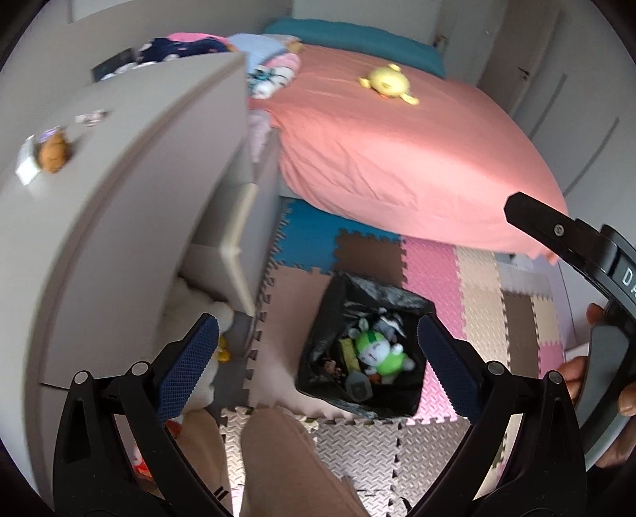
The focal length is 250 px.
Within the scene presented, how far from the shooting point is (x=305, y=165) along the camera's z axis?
0.78 metres

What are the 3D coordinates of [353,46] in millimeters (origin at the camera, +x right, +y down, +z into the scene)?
(239, -1446, 1231)

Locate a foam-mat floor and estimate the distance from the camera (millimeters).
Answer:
(429, 274), 961 millimeters

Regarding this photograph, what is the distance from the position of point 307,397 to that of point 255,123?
83.2cm

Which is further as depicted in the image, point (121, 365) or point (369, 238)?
point (369, 238)

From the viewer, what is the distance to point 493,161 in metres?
0.75

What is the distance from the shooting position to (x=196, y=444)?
1.274ft

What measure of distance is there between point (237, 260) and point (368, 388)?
1.705 feet

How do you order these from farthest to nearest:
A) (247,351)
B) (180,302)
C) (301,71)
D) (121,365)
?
(301,71) → (247,351) → (180,302) → (121,365)

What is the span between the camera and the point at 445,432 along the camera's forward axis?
0.63m

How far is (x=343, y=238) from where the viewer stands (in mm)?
1010

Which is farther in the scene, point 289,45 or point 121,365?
point 289,45

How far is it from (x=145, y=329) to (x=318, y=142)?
0.70m

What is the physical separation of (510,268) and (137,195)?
1.50m

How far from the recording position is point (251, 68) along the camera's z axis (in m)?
0.62

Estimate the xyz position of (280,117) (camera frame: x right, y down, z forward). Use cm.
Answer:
(-12.0, -43.1, 67.5)

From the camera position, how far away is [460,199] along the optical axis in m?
0.80

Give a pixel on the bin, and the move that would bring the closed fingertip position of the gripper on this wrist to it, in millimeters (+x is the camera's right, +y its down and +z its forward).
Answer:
(318,381), offset (-2, 268, 402)

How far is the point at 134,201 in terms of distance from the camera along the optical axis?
0.541 ft

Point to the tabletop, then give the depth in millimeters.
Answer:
[119,167], 134 millimeters
